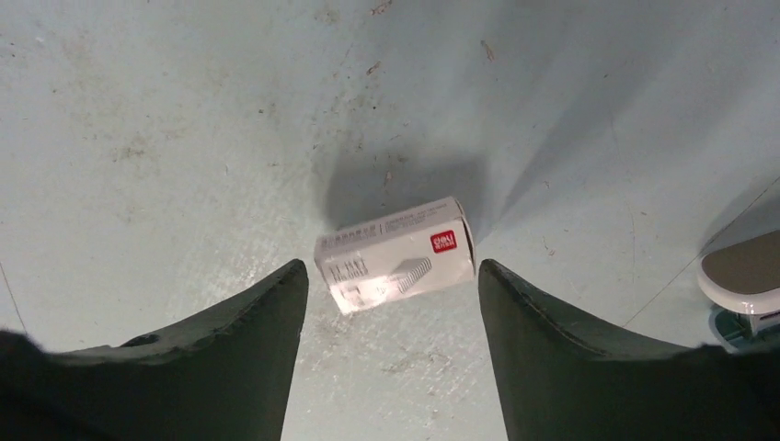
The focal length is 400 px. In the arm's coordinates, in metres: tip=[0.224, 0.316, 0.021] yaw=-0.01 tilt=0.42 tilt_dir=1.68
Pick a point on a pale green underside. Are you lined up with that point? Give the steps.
Pale green underside: pixel (729, 325)
Where the gripper would land: (391, 268)
Gap right in the image ≈ 0.143 m
Gap up in the image ≈ -0.034 m
Image right, in the arm's axes = (cos(yaw), sin(yaw)) = (cos(-0.01), sin(-0.01)) = (1.000, -0.010)
Image up, in the arm's axes = (-sin(yaw), cos(yaw)) = (0.010, 1.000)
Move = gap right · image right + gap up · image up = 0.143 · (1.000, -0.010) + (-0.034) · (0.010, 1.000) = (0.143, -0.035) m
Target = tip + move = (0.224, 0.316) + (0.143, -0.035) = (0.367, 0.281) m
Distance to move = √(0.143² + (-0.035)²) = 0.147 m
Lined up (within 0.02 m)? 0.147 ≥ 0.02, so no
